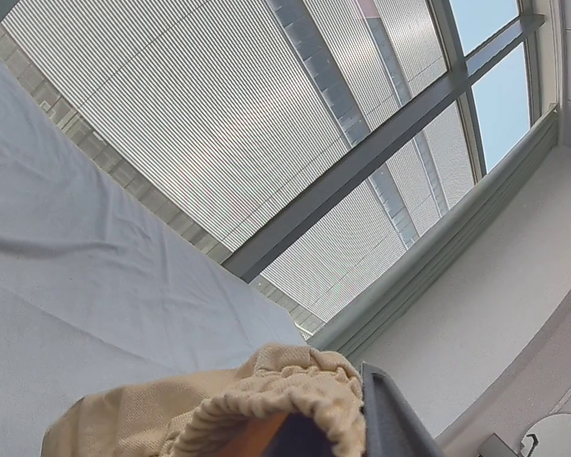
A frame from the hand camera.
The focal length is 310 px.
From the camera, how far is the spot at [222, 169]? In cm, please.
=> Maybe 128.6 centimeters.
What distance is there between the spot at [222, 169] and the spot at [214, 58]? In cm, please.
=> Around 44.7 centimeters, point to point.
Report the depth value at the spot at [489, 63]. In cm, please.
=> Looks like 139.0 centimeters.
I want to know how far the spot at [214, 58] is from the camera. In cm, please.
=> Estimated at 104.7 centimeters.
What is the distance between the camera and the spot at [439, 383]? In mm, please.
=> Estimated at 1603 millimeters.
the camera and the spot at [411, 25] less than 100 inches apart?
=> Yes
